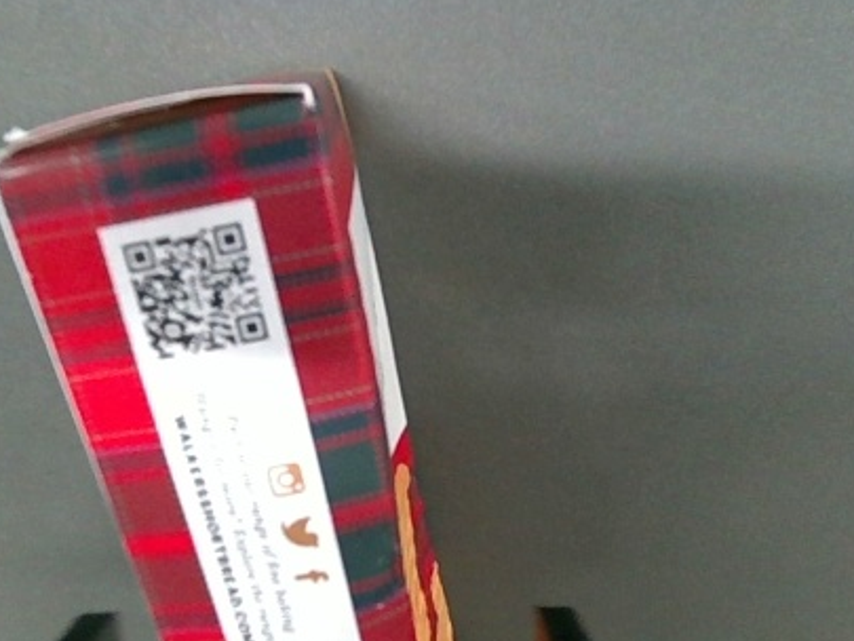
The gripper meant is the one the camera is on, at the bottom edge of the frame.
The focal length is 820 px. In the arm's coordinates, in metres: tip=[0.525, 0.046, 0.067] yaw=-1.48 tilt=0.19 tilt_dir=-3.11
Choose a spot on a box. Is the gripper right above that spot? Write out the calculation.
Box: at (186, 228)
Where the gripper would land: (320, 622)
Error right in the image ≈ -0.010 m
Error up in the image ≈ 0.086 m
Image right, in the arm's axes = (cos(yaw), sin(yaw)) = (cos(-1.48), sin(-1.48)) = (0.091, -0.996)
Image up, in the arm's axes = (-sin(yaw), cos(yaw)) = (0.996, 0.091)
Move = error right × image right + error up × image up = -0.010 × (0.091, -0.996) + 0.086 × (0.996, 0.091) = (0.085, 0.018) m
Target = tip + move = (0.525, 0.046) + (0.085, 0.018) = (0.610, 0.064) m
Distance to move = √(0.085² + 0.018²) = 0.087 m
Lined up (within 0.02 m)? 0.087 ≥ 0.02, so no
